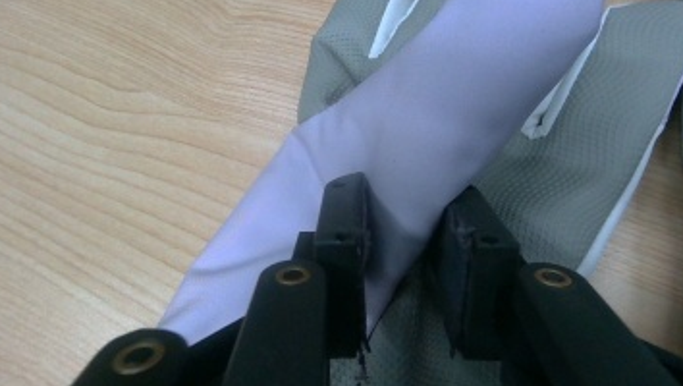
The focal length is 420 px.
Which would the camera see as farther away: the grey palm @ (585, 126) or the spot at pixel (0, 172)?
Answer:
From the camera's viewpoint, the farther of the grey palm @ (585, 126) and the spot at pixel (0, 172) is the spot at pixel (0, 172).
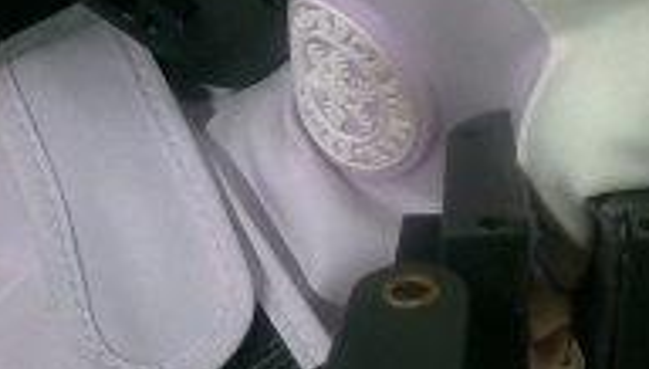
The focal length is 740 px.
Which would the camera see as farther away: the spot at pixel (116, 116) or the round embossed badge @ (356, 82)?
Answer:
From the camera's viewpoint, the farther of the spot at pixel (116, 116) and the round embossed badge @ (356, 82) is the spot at pixel (116, 116).
